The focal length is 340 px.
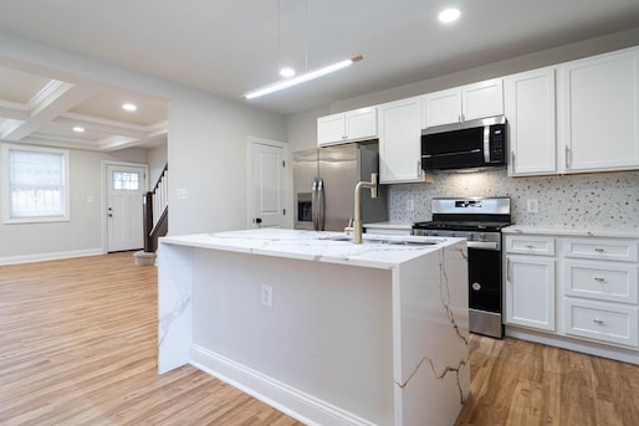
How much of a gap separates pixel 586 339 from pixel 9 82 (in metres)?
6.26

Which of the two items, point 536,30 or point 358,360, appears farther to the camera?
point 536,30

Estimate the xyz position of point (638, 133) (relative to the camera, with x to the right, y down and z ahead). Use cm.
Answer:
(228, -57, 234)

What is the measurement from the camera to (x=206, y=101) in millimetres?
4198

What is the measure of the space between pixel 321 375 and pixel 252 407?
48 cm

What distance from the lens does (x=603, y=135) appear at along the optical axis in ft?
8.15

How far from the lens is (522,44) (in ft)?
9.45

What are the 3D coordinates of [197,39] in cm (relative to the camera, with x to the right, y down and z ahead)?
(-103, -147, 286)

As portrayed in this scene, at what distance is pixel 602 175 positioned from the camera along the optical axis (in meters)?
2.74

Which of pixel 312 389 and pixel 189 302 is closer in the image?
pixel 312 389

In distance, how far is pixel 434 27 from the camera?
2.63 meters

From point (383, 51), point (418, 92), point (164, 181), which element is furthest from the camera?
point (164, 181)

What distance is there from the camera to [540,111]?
275 centimetres

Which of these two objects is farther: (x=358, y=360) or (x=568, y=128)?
(x=568, y=128)

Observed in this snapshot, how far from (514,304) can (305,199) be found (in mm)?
2486

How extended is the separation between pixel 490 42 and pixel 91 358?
4.07 metres

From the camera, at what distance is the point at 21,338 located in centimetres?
297

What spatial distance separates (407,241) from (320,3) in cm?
175

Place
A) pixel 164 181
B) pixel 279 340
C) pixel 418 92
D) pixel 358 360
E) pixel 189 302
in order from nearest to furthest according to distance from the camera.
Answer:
1. pixel 358 360
2. pixel 279 340
3. pixel 189 302
4. pixel 418 92
5. pixel 164 181

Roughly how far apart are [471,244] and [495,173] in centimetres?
89

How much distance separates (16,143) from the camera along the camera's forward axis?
21.6 feet

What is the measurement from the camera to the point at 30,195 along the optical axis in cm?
683

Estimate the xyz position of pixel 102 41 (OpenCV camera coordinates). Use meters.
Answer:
(-1.83, -1.45, 2.89)
